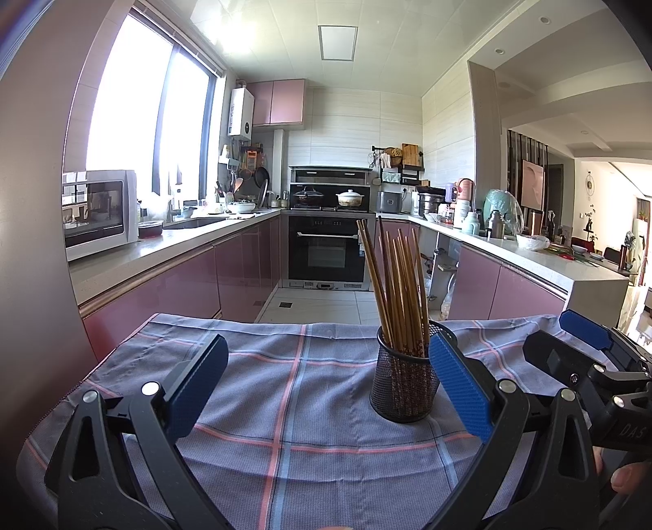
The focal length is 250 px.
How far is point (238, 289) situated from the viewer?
1.365m

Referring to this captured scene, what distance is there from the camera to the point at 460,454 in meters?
0.177

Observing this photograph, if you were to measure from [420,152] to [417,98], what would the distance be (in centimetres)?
74.6

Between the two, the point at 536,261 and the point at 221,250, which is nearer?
the point at 536,261

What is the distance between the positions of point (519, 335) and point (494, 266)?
0.706 metres

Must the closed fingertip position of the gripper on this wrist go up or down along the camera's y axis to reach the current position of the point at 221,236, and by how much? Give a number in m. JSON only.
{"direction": "up", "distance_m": 0.160}

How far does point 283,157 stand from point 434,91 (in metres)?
1.911

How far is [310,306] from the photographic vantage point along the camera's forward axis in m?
2.178

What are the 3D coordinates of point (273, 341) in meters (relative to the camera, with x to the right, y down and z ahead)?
(-0.087, 0.123, 0.379)

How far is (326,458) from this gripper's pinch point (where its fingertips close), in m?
0.167

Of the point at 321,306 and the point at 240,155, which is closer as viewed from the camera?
the point at 321,306

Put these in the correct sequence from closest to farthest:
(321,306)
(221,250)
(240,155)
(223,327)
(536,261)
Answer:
(223,327), (536,261), (221,250), (321,306), (240,155)

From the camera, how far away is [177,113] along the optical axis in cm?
145.9

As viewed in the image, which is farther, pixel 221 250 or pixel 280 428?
pixel 221 250

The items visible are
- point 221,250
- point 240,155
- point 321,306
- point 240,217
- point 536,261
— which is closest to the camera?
point 536,261

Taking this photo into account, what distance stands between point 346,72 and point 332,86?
41.0 cm

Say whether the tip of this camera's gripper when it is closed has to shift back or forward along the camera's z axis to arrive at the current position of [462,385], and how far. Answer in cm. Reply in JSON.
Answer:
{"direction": "back", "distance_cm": 5.5}

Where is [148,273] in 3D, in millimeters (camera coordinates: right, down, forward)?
(-506, 29, 571)

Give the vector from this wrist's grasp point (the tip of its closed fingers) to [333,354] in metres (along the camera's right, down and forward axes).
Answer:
(0.007, 0.104, 0.234)

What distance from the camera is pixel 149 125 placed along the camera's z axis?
115.9 cm

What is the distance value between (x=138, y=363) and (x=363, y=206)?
255.0 cm

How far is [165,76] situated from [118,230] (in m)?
1.429

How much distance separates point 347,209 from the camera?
249.4 cm

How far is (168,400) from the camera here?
63mm

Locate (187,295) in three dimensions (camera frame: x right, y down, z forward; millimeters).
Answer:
(-504, 116, 789)

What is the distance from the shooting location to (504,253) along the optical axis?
86.6 centimetres

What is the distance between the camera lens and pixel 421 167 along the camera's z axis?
2.680 metres
